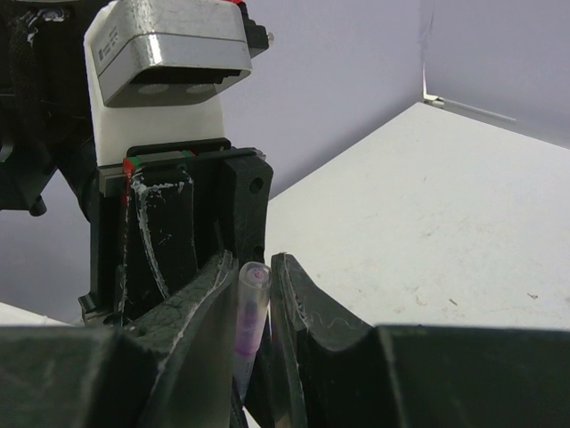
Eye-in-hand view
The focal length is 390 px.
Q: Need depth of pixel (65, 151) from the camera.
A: 19.6 centimeters
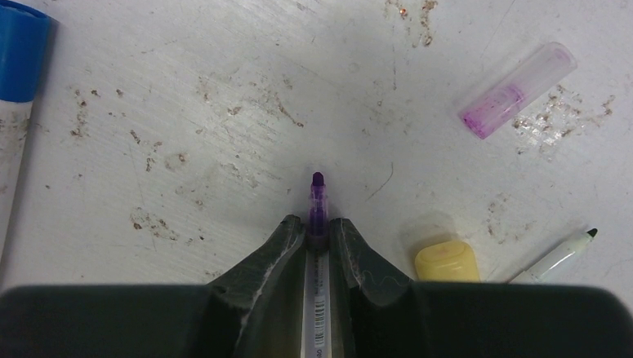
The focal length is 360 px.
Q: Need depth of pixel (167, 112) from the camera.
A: 13.7 centimeters
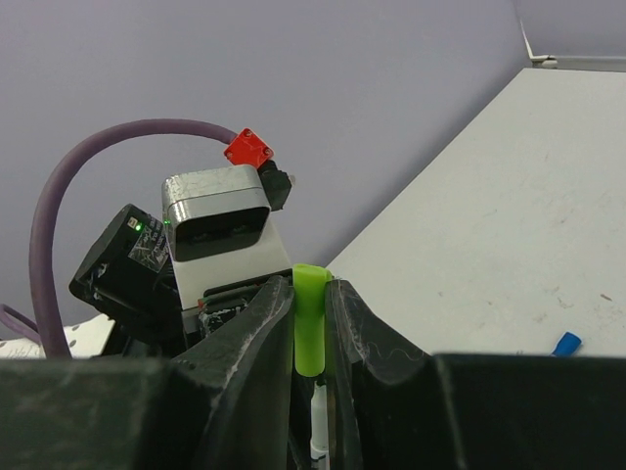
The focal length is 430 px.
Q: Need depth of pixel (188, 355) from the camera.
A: 8.1 centimeters
